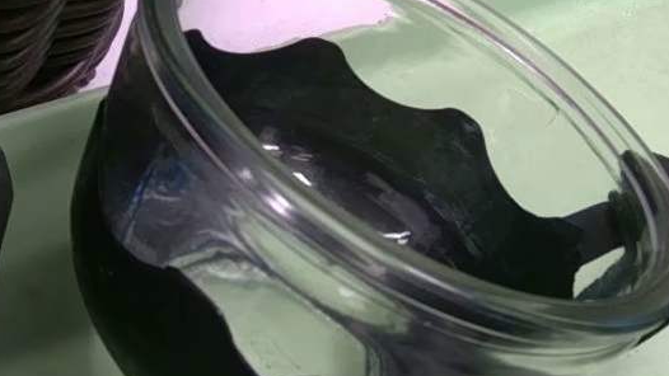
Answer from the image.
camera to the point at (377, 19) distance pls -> 13.3 centimetres
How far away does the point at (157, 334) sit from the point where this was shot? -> 9.8 centimetres
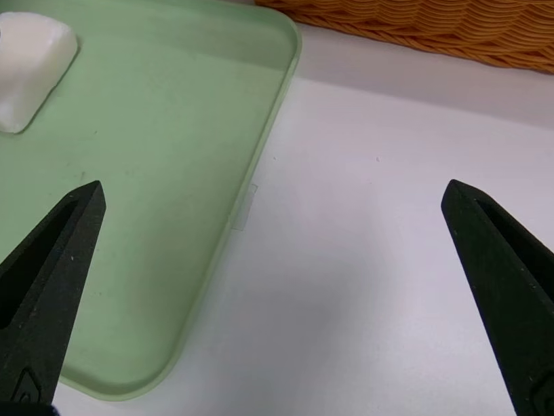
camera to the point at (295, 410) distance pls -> 22.0 centimetres
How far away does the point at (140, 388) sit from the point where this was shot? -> 22.6 centimetres
